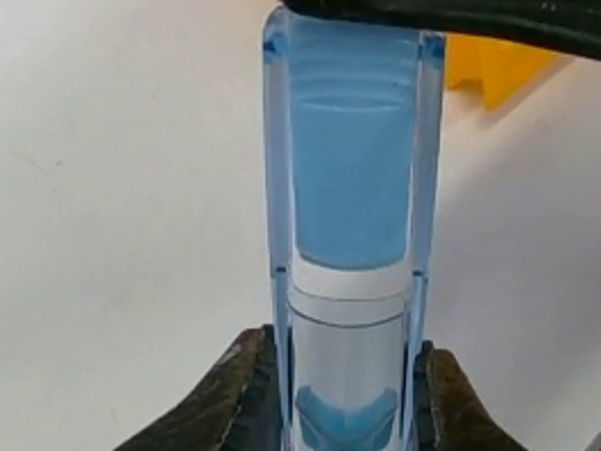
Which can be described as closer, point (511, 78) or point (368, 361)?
point (368, 361)

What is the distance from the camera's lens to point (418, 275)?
14.0cm

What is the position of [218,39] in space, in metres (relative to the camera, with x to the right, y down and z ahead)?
(-0.036, -0.084, 0.414)

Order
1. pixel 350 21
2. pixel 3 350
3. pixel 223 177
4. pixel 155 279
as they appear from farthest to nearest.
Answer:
pixel 223 177, pixel 155 279, pixel 3 350, pixel 350 21

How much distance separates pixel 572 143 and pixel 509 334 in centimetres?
11.4

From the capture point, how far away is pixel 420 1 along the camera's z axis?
0.116 metres

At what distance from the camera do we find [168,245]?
0.366m

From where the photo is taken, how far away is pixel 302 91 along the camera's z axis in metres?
0.129

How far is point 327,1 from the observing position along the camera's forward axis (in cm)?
11.5

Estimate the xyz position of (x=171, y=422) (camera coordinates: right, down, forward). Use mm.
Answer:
(-15, 23, 106)

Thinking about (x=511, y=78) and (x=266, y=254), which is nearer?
(x=266, y=254)

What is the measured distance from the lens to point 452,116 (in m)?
0.429

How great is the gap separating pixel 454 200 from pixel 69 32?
185 mm

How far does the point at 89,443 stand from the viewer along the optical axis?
326 mm

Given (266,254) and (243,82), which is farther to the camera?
(243,82)

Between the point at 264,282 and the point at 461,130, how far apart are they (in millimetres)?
129

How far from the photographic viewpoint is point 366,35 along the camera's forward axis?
12.5 cm

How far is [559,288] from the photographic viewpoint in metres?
0.403

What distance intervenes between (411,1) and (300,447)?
0.240ft

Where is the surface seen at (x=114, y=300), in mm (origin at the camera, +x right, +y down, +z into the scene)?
(-71, 29, 351)

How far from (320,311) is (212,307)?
0.225 metres

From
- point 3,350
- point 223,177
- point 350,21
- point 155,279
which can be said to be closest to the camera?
point 350,21

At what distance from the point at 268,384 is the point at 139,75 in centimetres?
29.2
